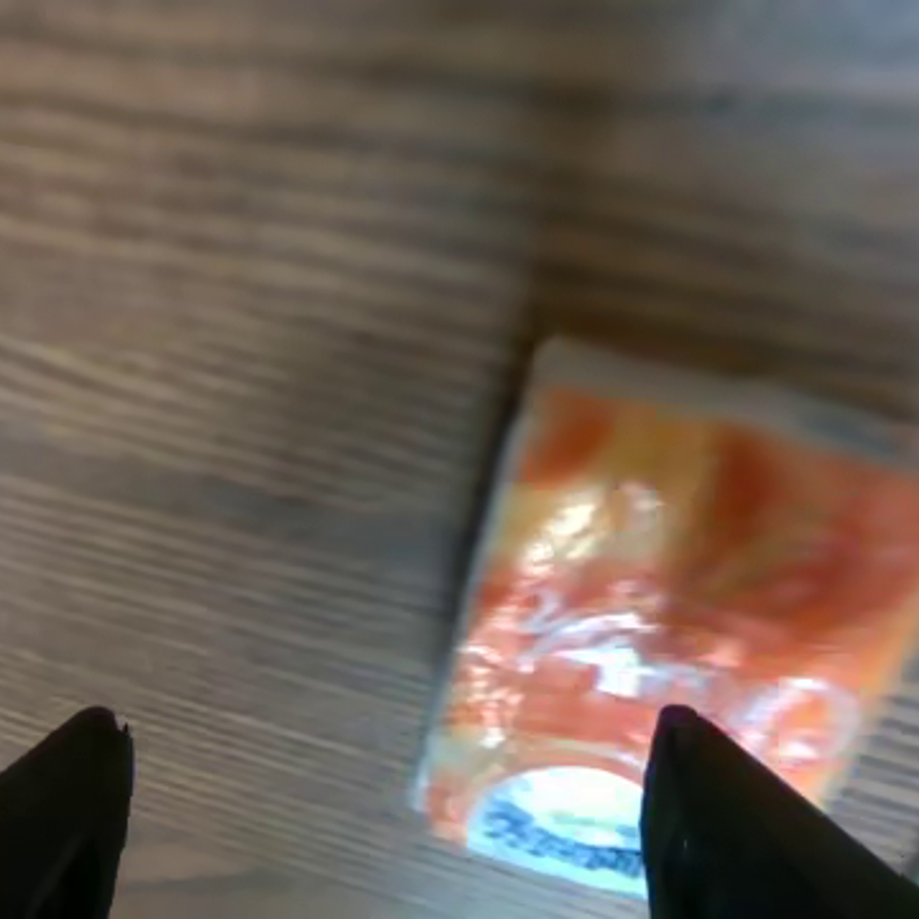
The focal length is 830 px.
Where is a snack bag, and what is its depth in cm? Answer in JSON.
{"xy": [718, 552], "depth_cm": 11.2}
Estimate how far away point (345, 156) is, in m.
0.119
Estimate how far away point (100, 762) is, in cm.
8.5
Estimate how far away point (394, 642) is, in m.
0.147
